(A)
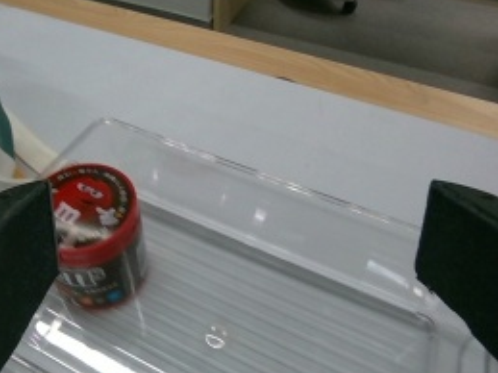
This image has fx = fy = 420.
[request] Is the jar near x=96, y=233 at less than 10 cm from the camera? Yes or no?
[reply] No.
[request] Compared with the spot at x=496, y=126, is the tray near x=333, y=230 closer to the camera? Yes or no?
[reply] Yes.
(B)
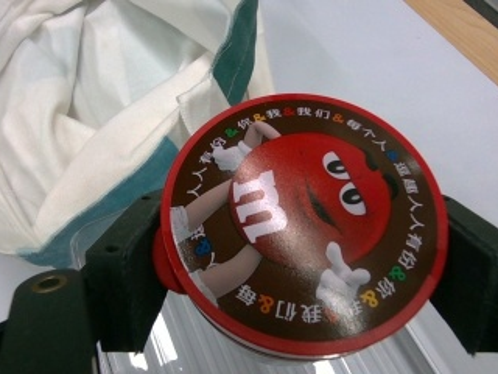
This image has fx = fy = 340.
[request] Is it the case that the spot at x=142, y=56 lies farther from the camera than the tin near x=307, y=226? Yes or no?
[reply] Yes.
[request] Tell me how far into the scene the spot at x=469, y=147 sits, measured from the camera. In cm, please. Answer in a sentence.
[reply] The camera is separated from the spot at x=469, y=147 by 27.5 cm.
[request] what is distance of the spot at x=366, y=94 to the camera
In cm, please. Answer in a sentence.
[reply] Relative to the camera, the spot at x=366, y=94 sits at a depth of 30.1 cm.
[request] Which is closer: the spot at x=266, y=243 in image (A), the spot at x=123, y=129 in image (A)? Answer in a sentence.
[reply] Weighing the spot at x=266, y=243 in image (A) against the spot at x=123, y=129 in image (A) for camera distance, the nearer is the spot at x=266, y=243 in image (A).
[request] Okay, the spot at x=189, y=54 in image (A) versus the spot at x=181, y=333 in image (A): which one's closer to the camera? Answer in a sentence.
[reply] Checking the spot at x=189, y=54 in image (A) against the spot at x=181, y=333 in image (A), the one with less depth is the spot at x=181, y=333 in image (A).
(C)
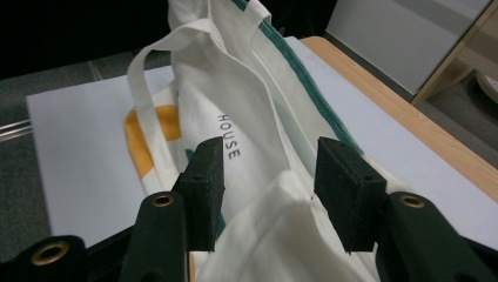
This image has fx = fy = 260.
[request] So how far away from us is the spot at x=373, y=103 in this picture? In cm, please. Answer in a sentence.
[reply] The spot at x=373, y=103 has a depth from the camera of 45.0 cm.
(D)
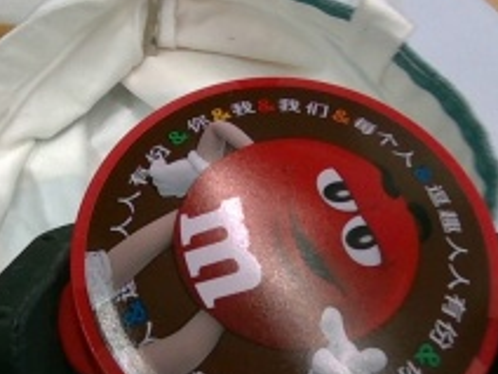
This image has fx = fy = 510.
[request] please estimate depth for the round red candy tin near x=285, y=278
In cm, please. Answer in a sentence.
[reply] Looking through the camera, the round red candy tin near x=285, y=278 is about 7.6 cm away.
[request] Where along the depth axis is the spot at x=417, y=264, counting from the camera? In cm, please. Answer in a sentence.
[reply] The camera sees the spot at x=417, y=264 at a depth of 7.8 cm.
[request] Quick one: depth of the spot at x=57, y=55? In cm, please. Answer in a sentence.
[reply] The range from the camera to the spot at x=57, y=55 is 26.1 cm.
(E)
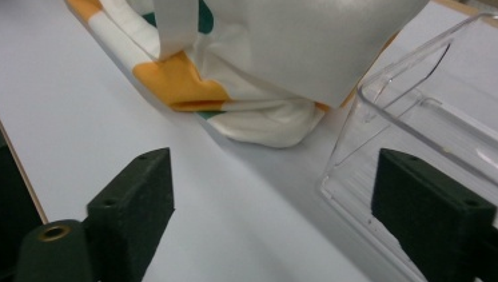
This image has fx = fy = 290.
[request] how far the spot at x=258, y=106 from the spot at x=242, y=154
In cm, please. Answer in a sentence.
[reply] Measured point to point, the spot at x=258, y=106 and the spot at x=242, y=154 are 3.5 cm apart.
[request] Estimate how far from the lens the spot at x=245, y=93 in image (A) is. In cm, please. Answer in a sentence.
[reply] The spot at x=245, y=93 in image (A) is at a depth of 43.7 cm.
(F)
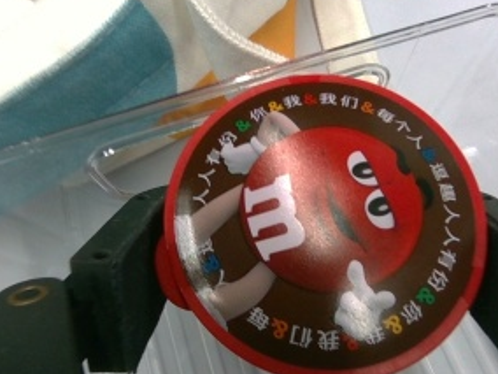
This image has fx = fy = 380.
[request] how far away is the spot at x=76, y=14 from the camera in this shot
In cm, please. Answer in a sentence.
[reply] In this image, the depth of the spot at x=76, y=14 is roughly 12.9 cm.
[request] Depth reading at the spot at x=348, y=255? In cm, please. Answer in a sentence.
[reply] The depth of the spot at x=348, y=255 is 6.1 cm.
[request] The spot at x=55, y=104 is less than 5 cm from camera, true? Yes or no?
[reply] No.
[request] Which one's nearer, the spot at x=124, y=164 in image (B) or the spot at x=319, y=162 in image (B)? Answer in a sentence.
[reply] Comparing how far the spot at x=124, y=164 in image (B) and the spot at x=319, y=162 in image (B) are from the camera, the nearer is the spot at x=319, y=162 in image (B).
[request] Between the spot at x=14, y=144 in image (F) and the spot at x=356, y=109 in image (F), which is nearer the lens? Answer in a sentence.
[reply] Between the spot at x=356, y=109 in image (F) and the spot at x=14, y=144 in image (F), the one more in the foreground is the spot at x=356, y=109 in image (F).
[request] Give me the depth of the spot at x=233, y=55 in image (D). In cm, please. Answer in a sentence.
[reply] Along the camera's viewing axis, the spot at x=233, y=55 in image (D) is 27.9 cm out.
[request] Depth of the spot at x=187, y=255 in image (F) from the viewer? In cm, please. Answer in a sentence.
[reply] The camera sees the spot at x=187, y=255 in image (F) at a depth of 6.4 cm.
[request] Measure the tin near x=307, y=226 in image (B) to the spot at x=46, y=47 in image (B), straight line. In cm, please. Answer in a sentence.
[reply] Measured point to point, the tin near x=307, y=226 in image (B) and the spot at x=46, y=47 in image (B) are 33.0 cm apart.
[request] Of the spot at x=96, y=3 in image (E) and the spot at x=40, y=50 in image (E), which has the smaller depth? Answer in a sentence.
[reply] Of the spot at x=96, y=3 in image (E) and the spot at x=40, y=50 in image (E), the one in front from the camera's view is the spot at x=40, y=50 in image (E).
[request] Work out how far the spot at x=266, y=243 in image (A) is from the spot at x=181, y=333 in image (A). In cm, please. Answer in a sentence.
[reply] In the real scene, the spot at x=266, y=243 in image (A) and the spot at x=181, y=333 in image (A) are separated by 9.3 cm, point to point.
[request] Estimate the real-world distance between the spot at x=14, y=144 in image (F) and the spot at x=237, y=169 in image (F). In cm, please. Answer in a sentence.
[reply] Measured point to point, the spot at x=14, y=144 in image (F) and the spot at x=237, y=169 in image (F) are 6.3 cm apart.
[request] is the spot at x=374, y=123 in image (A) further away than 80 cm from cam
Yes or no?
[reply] No.
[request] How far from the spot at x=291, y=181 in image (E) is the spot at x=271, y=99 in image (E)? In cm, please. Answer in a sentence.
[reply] The distance separating the spot at x=271, y=99 in image (E) and the spot at x=291, y=181 in image (E) is roughly 5.4 cm.
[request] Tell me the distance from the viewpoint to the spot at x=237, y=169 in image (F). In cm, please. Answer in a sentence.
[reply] Seen from the camera, the spot at x=237, y=169 in image (F) lies at a depth of 6.7 cm.
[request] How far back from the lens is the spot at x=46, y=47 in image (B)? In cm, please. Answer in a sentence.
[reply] The distance between the camera and the spot at x=46, y=47 in image (B) comes out to 30.7 cm.
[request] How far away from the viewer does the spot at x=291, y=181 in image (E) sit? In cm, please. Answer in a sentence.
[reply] Seen from the camera, the spot at x=291, y=181 in image (E) lies at a depth of 18.8 cm.
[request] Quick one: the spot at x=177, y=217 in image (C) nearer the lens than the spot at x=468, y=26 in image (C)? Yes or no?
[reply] Yes.
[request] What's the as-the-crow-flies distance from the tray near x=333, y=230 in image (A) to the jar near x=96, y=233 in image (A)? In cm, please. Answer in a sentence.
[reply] The estimated distance from the jar near x=96, y=233 in image (A) to the tray near x=333, y=230 in image (A) is 18.9 cm.
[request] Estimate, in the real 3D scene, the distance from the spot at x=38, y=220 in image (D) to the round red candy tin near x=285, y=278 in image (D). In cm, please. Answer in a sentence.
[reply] The distance of the spot at x=38, y=220 in image (D) from the round red candy tin near x=285, y=278 in image (D) is about 20.0 cm.
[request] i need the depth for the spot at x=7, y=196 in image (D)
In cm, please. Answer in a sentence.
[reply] The image puts the spot at x=7, y=196 in image (D) at a depth of 23.6 cm.
